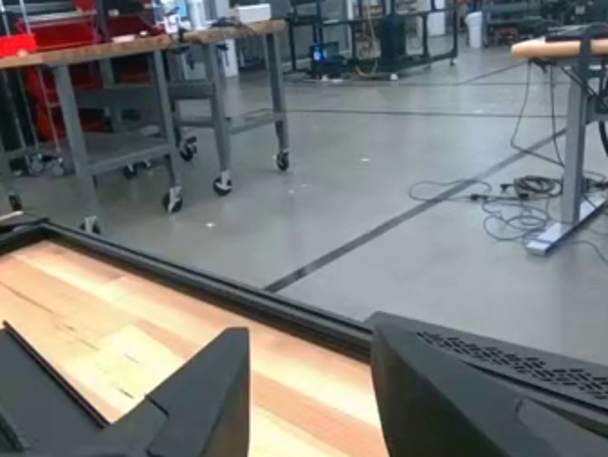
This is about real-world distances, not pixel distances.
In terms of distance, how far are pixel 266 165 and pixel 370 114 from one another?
53.90 inches

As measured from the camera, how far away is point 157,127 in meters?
3.564

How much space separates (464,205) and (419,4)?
3.132m

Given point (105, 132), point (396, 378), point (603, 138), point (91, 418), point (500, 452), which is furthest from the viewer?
point (105, 132)

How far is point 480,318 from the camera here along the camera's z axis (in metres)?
2.008

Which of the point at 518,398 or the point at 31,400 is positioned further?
the point at 31,400

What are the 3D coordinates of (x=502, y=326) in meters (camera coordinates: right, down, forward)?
(0.649, 0.322, 1.966)

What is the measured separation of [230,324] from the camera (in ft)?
1.556

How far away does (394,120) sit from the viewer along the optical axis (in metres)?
4.737

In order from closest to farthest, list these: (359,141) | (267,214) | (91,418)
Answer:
(91,418) → (267,214) → (359,141)

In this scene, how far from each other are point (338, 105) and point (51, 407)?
516.1cm

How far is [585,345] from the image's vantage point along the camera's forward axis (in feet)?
5.984

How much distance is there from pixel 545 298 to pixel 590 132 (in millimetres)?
1274

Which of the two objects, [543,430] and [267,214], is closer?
[543,430]

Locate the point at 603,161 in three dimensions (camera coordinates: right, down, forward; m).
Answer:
(1.469, -0.327, 2.988)

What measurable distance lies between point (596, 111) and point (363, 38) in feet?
11.487

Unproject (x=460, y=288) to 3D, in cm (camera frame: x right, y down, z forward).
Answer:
(57.9, 22.3, 221.6)

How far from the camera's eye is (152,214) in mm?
3283

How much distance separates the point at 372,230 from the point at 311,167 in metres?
1.194

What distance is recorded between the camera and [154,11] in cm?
327.1

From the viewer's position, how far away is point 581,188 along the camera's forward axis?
8.507ft

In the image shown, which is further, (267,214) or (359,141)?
(359,141)

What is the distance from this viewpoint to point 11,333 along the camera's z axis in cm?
48.6
